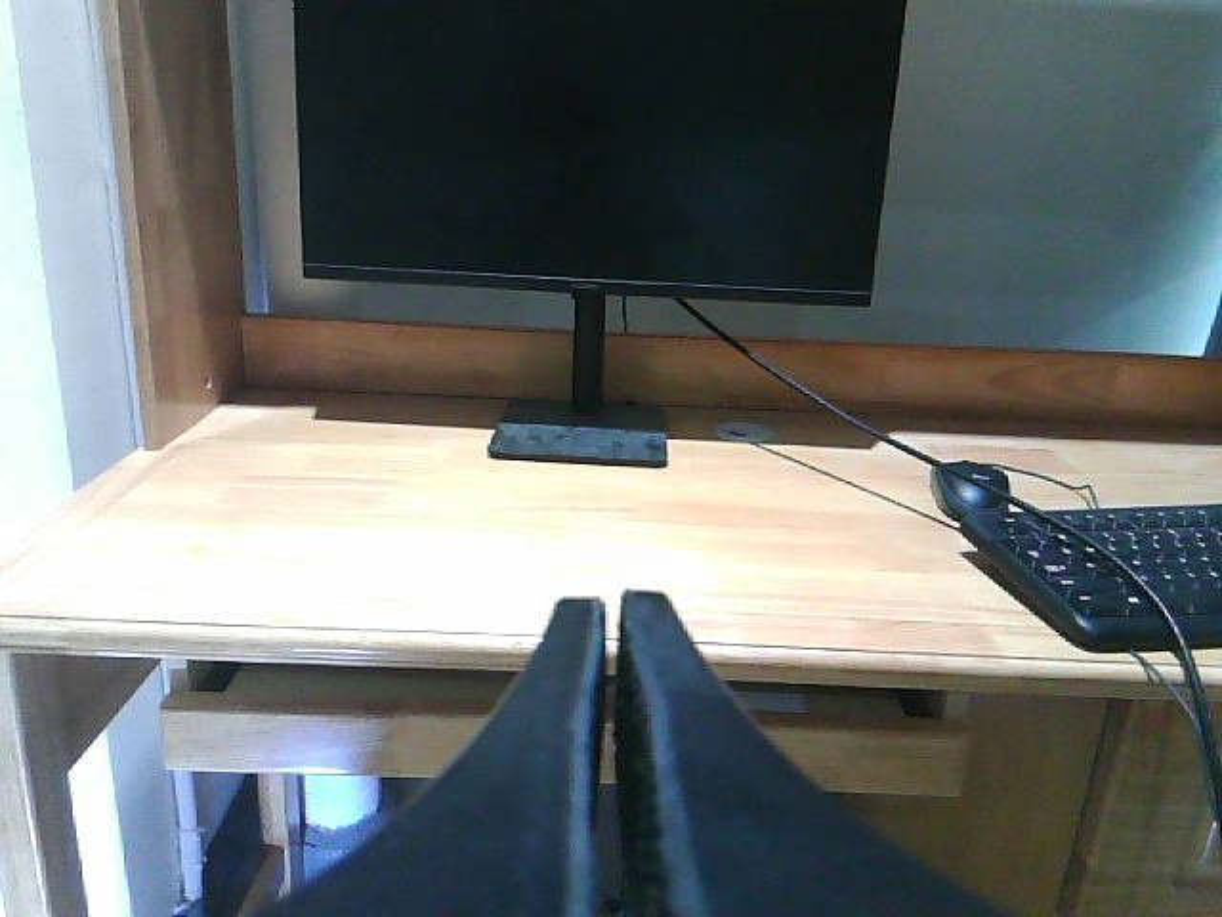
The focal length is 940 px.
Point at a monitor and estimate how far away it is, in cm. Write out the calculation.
Position in the image: (594, 144)
Edge pixels: (300, 233), (879, 233)
Size in the image = 879 - 300 = 579 px
Physical size ≈ 53.3 cm
Distance = focal length * physical size / size in the image = 940 * 53.3 / 579 = 86.5 cm
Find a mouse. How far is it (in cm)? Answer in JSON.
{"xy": [972, 490], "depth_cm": 81.6}
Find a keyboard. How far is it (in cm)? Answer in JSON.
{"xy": [1079, 581], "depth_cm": 66.4}
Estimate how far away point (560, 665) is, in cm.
9.6
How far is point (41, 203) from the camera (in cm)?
78.4
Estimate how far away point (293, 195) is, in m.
1.04
